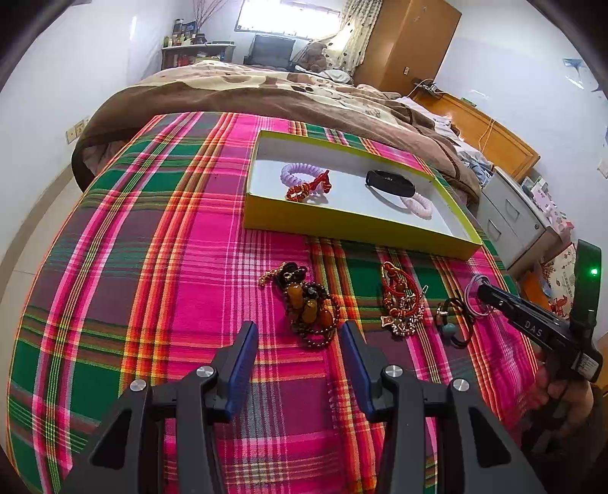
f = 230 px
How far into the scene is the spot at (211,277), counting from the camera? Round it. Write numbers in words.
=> fifteen centimetres
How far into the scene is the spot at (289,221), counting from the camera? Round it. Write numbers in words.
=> eighteen centimetres
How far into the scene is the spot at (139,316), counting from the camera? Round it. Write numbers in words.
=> twelve centimetres
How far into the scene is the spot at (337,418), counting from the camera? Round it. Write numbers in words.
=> twelve centimetres
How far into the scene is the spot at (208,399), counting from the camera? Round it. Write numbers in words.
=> seven centimetres
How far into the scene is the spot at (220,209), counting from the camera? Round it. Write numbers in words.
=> twenty centimetres
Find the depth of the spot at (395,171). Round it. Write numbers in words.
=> thirty-one centimetres
